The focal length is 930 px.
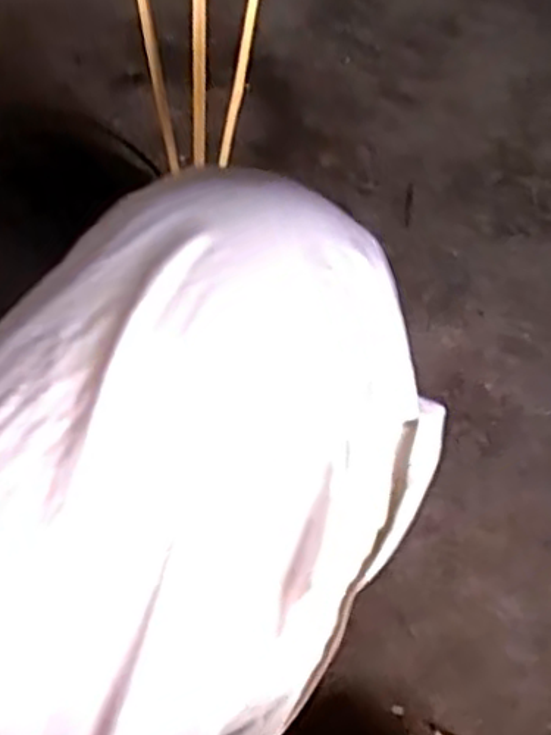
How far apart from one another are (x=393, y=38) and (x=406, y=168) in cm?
21.5

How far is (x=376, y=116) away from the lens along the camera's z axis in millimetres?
923

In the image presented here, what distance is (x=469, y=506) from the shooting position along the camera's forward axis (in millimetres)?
716

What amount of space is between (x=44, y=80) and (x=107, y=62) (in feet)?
0.232

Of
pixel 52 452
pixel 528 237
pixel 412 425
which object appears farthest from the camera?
pixel 528 237

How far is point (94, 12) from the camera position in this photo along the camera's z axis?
956 mm

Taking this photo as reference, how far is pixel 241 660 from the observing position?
1.155ft

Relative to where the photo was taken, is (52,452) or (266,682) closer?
(52,452)

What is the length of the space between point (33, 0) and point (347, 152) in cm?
37.1

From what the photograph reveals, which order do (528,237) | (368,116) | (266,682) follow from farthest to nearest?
(368,116) → (528,237) → (266,682)

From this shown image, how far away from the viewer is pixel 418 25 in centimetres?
98.7

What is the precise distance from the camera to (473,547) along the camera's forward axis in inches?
27.81

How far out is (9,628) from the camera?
0.295 meters

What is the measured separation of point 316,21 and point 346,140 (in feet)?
0.581

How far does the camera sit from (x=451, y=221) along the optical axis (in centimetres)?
84.7

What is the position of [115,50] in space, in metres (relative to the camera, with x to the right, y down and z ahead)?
(-0.166, -0.329, 0.949)

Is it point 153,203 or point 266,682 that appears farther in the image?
point 266,682

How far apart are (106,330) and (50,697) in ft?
0.369

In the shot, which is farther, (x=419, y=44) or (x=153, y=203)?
(x=419, y=44)

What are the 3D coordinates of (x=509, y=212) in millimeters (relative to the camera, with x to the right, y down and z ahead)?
(219, -146, 854)

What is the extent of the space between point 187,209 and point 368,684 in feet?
1.470

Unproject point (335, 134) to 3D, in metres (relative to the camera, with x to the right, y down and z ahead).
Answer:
(0.063, -0.244, 0.950)

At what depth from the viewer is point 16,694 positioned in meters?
0.297
